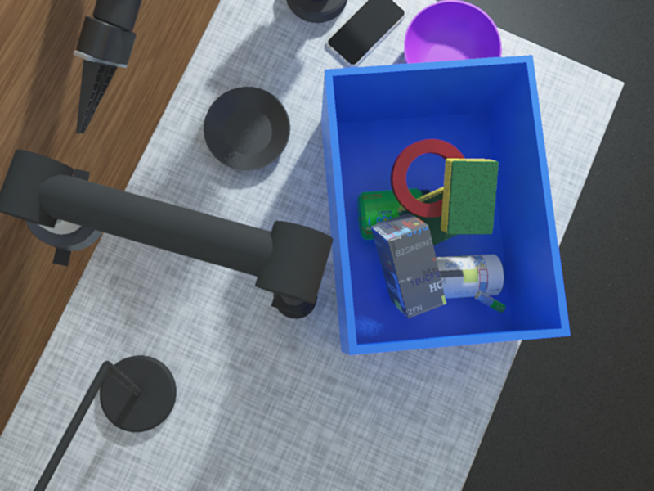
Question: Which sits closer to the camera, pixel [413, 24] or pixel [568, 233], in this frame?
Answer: Pixel [413, 24]

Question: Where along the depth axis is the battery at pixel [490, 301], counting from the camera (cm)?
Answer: 105.4 cm

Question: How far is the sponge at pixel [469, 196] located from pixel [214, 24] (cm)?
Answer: 56.1 cm

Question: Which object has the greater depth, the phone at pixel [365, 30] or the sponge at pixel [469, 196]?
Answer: The phone

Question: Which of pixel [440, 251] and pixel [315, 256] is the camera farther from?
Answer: Pixel [440, 251]

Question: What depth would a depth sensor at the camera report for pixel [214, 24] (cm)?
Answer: 118.9 cm

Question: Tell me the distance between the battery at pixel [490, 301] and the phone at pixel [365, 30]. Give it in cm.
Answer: 51.9 cm

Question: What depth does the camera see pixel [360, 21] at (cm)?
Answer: 119.0 cm

